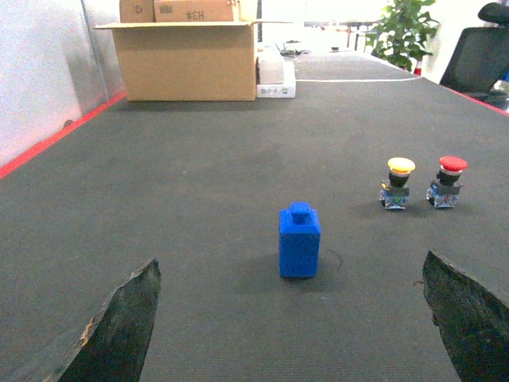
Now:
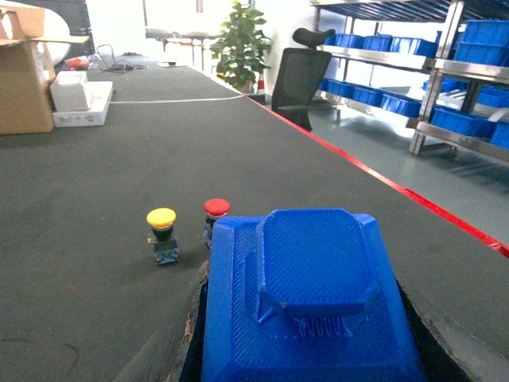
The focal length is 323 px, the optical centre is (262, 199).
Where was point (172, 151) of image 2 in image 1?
[364, 122]
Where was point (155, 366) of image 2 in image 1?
on the gripper
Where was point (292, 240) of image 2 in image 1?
out of view
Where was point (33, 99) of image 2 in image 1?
[249, 71]
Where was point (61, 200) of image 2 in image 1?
[283, 151]
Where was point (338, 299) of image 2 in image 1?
out of view
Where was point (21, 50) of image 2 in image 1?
[246, 30]
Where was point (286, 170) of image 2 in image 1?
[493, 148]
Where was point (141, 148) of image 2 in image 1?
[335, 117]
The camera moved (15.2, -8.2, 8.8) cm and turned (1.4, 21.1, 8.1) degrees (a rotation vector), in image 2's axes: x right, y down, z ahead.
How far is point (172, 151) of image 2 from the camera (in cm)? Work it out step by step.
In image 1: (364, 122)
Lens distortion: small
Without the rotation = (364, 122) rotated by (-1.4, -21.1, -8.1) degrees = (231, 128)
Disparity in x = 231 - 172 = 59 px
Pixels from centre = 231 - 262 = -31 px
Depth = (focal length · move right - pixels from centre · move ahead) / disparity = (323 · 15.2 - (-31) · 8.8) / 59 = (4909.6 - (-272.8)) / 59 = 5182.4 / 59 = 87.8 cm
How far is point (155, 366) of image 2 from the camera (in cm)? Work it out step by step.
In image 1: it moves with the camera, so can't triangulate
Estimated depth ≈ 6.1 cm
